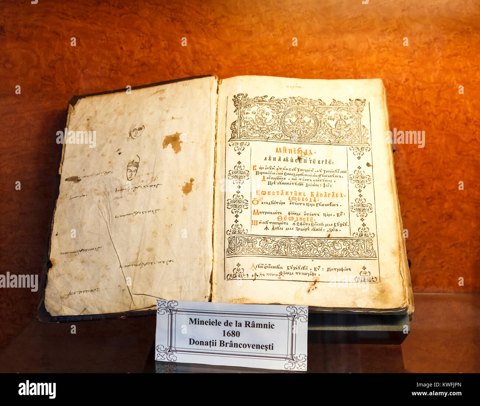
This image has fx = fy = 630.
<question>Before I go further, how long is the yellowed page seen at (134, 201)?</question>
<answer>29.0 centimetres.</answer>
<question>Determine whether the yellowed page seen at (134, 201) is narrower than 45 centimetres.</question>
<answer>Yes.</answer>
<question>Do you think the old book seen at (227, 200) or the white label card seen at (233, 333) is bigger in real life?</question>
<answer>The old book.</answer>
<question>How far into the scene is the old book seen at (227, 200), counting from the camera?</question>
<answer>74.2 centimetres.</answer>
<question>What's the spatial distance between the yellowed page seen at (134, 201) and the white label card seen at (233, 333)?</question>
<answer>20.4 centimetres.</answer>
